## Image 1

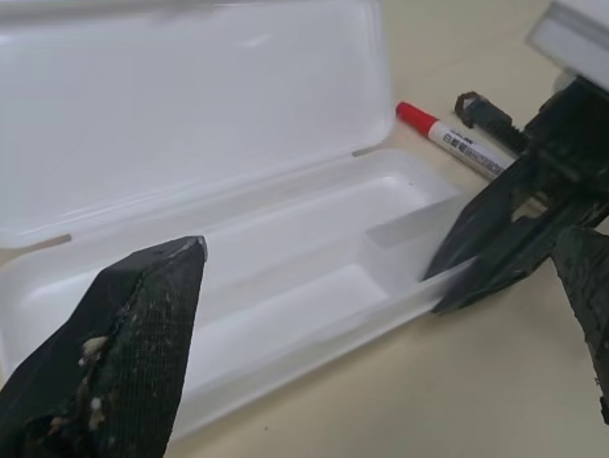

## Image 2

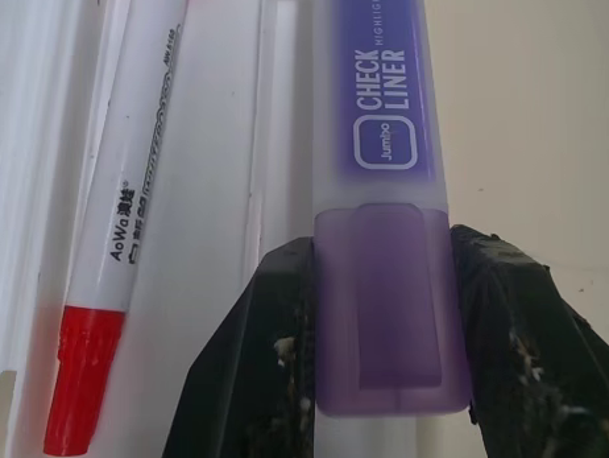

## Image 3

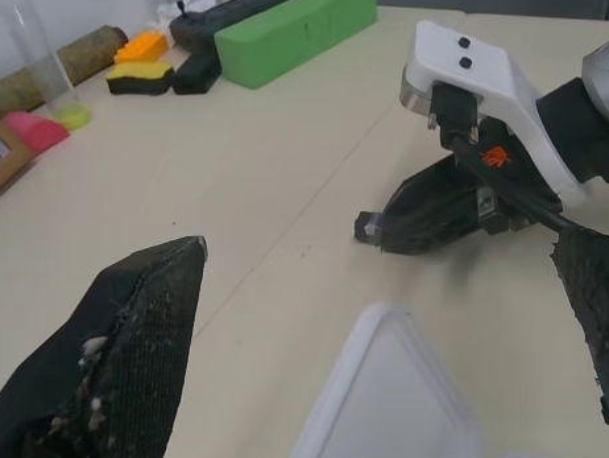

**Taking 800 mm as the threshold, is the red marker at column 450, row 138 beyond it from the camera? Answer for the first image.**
nope

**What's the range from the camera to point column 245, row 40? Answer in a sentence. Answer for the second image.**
Point column 245, row 40 appears at a camera distance of 143 mm.

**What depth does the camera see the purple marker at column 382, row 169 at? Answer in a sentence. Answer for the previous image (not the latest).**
The camera's distance to the purple marker at column 382, row 169 comes out to 95 mm.

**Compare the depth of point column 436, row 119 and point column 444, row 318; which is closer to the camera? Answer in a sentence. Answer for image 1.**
Of point column 436, row 119 and point column 444, row 318, the shallower in depth is point column 444, row 318.

